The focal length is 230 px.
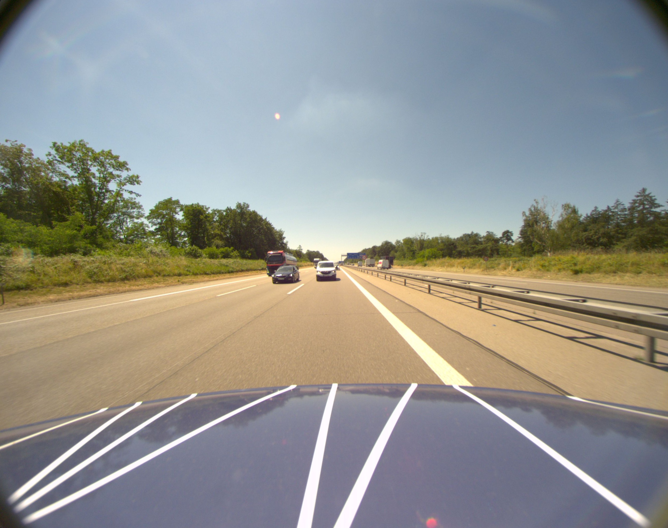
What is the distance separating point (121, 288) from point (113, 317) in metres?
10.5

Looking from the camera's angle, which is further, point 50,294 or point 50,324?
point 50,294

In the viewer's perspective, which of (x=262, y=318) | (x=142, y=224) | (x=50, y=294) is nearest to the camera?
(x=262, y=318)

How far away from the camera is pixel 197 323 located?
6.99 meters

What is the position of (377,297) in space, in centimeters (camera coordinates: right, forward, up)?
(199, 1111, -144)

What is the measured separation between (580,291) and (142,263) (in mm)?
32730

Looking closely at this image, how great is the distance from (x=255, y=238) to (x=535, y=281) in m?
67.2

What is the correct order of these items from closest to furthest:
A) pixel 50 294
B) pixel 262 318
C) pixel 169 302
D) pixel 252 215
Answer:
1. pixel 262 318
2. pixel 169 302
3. pixel 50 294
4. pixel 252 215

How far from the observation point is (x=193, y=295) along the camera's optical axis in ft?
45.1

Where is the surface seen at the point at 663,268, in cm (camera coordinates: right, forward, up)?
(2566, 1835, -14)

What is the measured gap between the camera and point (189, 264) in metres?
27.5

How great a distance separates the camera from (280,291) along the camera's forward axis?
14.5 metres

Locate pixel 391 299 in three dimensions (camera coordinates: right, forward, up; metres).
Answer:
(2.42, 10.18, -1.43)

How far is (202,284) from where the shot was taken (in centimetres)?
2300

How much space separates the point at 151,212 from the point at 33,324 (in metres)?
73.6

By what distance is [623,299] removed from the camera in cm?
1094

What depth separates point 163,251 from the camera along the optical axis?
3164 centimetres

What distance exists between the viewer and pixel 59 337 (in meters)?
6.04

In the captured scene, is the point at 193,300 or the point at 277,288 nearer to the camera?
the point at 193,300

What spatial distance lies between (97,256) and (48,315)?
505 inches

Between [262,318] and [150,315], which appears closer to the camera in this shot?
[262,318]

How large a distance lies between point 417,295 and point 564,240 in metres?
57.9

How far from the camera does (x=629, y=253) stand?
882 inches
